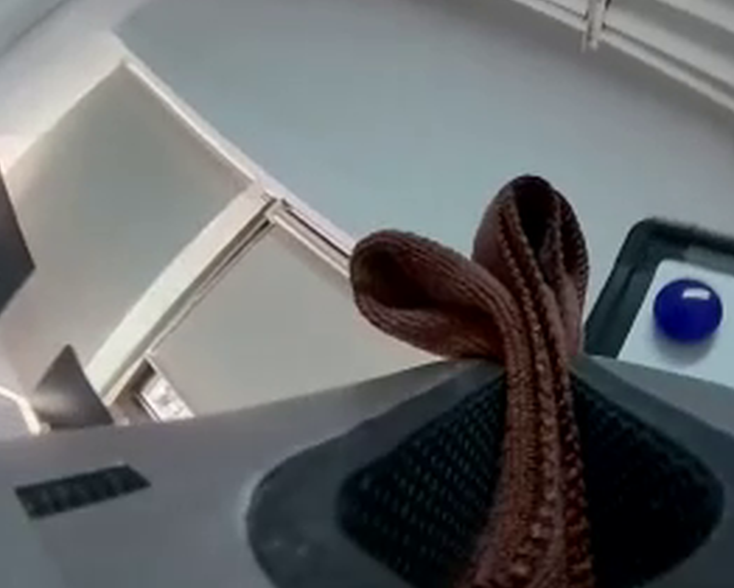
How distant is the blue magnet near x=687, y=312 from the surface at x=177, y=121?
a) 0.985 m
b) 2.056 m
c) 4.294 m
b
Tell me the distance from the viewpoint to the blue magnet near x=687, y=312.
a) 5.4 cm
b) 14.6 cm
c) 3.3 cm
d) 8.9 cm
b
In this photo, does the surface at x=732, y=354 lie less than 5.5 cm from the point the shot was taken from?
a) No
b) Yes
a
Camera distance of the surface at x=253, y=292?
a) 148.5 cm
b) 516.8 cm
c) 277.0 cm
a
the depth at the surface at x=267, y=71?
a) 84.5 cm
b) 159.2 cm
b
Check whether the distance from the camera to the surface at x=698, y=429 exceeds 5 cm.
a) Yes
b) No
a
